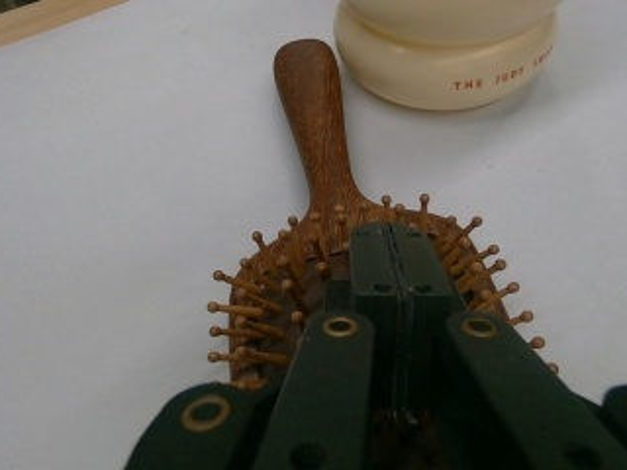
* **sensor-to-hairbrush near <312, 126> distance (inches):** 6.9
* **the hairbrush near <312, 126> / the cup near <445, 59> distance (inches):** 2.3
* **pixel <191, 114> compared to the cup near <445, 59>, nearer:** cup near <445, 59>
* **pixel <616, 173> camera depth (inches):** 6.4
